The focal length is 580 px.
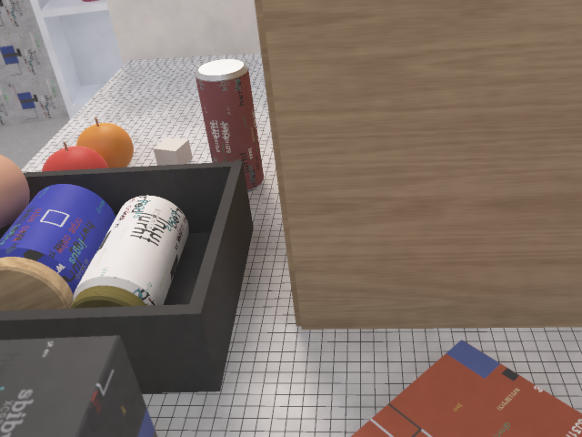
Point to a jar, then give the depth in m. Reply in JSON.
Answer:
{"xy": [44, 251], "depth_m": 0.441}

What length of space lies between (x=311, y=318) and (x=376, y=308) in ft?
0.166

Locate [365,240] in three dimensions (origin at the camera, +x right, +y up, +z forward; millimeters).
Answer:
(51, -15, 396)

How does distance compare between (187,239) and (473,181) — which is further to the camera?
(187,239)

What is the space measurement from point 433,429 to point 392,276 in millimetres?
109

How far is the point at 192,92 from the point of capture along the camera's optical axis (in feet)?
2.931

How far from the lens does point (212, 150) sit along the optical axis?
1.991 ft

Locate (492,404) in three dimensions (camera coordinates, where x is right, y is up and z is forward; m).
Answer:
(0.126, -0.116, 0.354)

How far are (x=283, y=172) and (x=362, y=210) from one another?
5.9 cm

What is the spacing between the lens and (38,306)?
44.3 centimetres

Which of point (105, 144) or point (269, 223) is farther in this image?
point (105, 144)

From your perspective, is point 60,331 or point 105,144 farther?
point 105,144

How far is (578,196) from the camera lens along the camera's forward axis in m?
0.360

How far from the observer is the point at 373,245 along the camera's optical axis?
15.65 inches

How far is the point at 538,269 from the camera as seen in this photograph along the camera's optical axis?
395mm

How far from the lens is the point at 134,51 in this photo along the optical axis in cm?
104.4

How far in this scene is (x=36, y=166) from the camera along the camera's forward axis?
73.2 cm

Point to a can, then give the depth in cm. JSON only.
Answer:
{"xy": [230, 116], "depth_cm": 57.5}

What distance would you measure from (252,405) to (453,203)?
0.631 feet

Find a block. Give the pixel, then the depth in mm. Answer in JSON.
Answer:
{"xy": [173, 151], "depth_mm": 675}
